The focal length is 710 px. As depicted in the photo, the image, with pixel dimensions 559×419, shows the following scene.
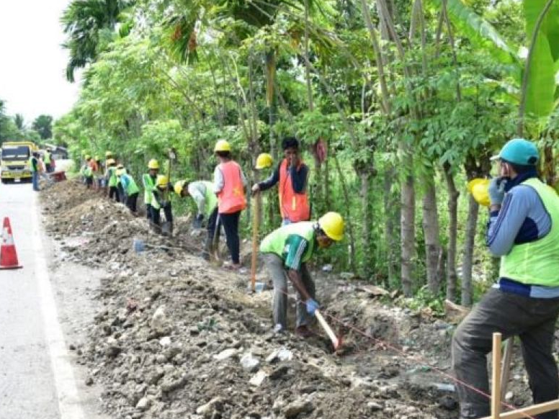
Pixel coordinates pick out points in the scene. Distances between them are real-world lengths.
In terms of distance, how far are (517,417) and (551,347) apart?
757 millimetres

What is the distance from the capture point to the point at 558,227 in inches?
169

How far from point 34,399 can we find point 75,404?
0.36 metres

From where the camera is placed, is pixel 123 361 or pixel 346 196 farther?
pixel 346 196

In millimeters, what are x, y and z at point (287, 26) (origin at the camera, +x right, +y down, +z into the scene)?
(105, -2546, 9956)

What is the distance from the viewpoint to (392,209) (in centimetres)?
842

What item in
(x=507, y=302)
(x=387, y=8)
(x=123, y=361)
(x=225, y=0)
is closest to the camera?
(x=507, y=302)

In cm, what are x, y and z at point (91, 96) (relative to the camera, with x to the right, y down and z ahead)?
(-672, -406, 2568)

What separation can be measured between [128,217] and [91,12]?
18819 millimetres

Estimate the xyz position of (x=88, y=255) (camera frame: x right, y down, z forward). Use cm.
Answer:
(-333, 81, 1251)

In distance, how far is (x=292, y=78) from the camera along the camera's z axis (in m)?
12.7

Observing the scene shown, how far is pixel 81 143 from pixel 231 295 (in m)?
36.1

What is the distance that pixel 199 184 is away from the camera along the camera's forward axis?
12.3 m

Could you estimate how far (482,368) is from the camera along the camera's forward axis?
15.0ft

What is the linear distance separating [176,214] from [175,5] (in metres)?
8.92

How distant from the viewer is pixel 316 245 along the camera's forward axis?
687 cm

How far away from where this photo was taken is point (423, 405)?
205 inches

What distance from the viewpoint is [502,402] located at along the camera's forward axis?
4.99 metres

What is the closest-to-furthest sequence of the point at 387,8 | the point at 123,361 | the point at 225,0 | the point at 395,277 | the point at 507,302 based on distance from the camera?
the point at 507,302
the point at 123,361
the point at 387,8
the point at 395,277
the point at 225,0

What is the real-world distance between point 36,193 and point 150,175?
786 inches

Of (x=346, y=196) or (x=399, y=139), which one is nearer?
(x=399, y=139)

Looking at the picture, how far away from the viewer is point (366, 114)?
320 inches

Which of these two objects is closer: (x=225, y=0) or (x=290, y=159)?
(x=290, y=159)
